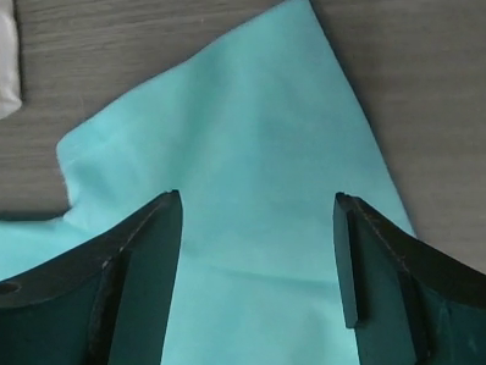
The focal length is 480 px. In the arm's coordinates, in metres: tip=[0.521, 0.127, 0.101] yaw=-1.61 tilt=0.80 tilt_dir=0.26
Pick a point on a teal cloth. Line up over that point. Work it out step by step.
Teal cloth: at (255, 127)
Going straight down, the gripper lands at: (308, 170)
Offset right in the picture ≈ -0.026 m
Offset up in the picture ≈ 0.019 m
Picture right, in the arm's axes = (cos(yaw), sin(yaw)) = (cos(-1.61), sin(-1.61)) = (-0.039, -0.999)
Picture up, in the arm's axes = (-sin(yaw), cos(yaw)) = (0.999, -0.039)
Move = offset right · picture right + offset up · picture up = -0.026 · (-0.039, -0.999) + 0.019 · (0.999, -0.039) = (0.020, 0.025) m
Target = tip + move = (0.521, 0.127) + (0.020, 0.025) = (0.541, 0.152) m
Distance to move = √(0.020² + 0.025²) = 0.032 m
Lined up already (within 0.02 m)? 0.032 ≥ 0.02, so no
